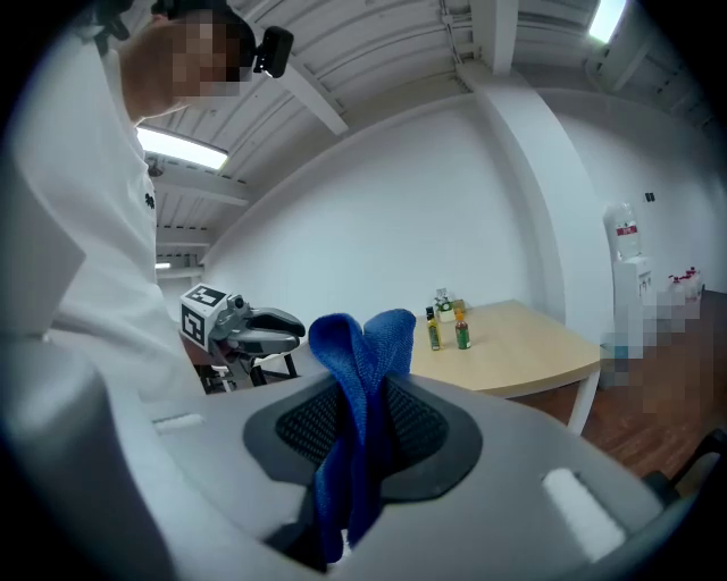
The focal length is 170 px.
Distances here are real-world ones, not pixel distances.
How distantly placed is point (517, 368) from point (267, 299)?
2531 mm

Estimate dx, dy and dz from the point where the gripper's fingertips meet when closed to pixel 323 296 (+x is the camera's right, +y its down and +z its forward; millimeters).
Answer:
(-436, 49, 1688)

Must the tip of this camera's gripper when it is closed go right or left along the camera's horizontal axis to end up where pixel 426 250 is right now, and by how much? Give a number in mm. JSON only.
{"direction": "right", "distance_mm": 518}

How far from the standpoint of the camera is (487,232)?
1.154 m

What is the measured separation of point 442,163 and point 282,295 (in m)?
2.229

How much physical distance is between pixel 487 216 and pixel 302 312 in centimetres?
206.8

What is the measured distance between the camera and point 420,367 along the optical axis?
646mm

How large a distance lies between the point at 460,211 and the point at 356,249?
970 millimetres

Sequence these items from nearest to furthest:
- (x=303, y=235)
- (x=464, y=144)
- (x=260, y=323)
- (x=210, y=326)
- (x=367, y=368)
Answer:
(x=367, y=368) < (x=210, y=326) < (x=260, y=323) < (x=464, y=144) < (x=303, y=235)

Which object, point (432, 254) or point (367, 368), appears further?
point (432, 254)

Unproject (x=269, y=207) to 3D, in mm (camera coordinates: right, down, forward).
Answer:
(-1276, -1079, 2014)

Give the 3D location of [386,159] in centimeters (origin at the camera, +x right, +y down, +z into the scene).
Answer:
(20.7, -120.5, 139.2)

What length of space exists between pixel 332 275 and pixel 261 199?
4.843ft

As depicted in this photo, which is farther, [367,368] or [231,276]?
[231,276]

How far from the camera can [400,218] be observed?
1.413 metres

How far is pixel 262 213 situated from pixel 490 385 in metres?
2.780

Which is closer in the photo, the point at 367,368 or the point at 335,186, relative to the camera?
the point at 367,368

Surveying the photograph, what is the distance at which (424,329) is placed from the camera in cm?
107.0

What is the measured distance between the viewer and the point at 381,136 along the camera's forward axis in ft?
4.524

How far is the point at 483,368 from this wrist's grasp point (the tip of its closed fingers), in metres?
0.625

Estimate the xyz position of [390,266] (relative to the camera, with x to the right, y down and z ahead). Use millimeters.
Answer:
(223, -186, 1488)

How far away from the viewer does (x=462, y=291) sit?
1272mm

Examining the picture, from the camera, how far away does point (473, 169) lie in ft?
3.708

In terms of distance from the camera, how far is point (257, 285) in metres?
2.236

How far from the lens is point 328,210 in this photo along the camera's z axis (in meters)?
1.673

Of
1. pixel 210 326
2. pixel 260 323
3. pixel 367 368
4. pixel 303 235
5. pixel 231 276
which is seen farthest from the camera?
pixel 231 276

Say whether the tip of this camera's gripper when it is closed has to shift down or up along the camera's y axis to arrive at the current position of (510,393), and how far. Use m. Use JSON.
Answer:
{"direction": "down", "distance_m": 0.266}
